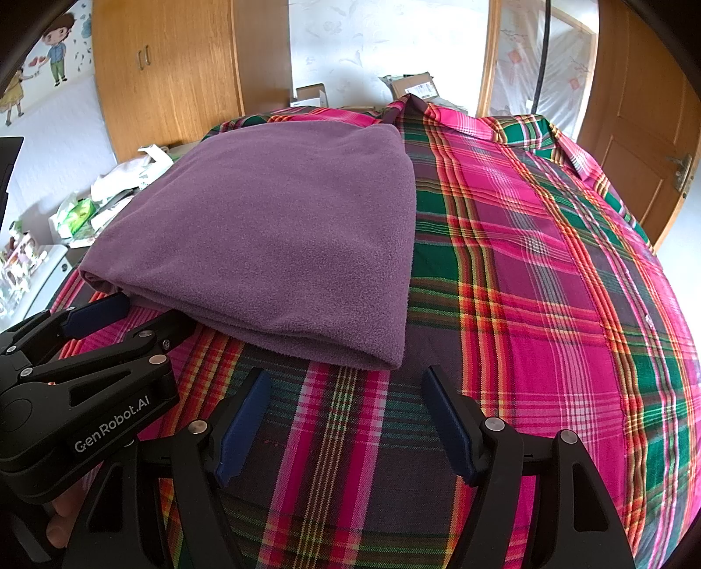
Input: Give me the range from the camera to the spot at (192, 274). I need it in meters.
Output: About 0.113 m from the camera.
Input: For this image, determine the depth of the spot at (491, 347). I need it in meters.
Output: The camera is 0.130 m from the spot at (491, 347).
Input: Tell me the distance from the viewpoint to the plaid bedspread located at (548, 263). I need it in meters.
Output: The depth is 0.171 m.
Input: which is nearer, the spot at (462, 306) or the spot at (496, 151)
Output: The spot at (462, 306).
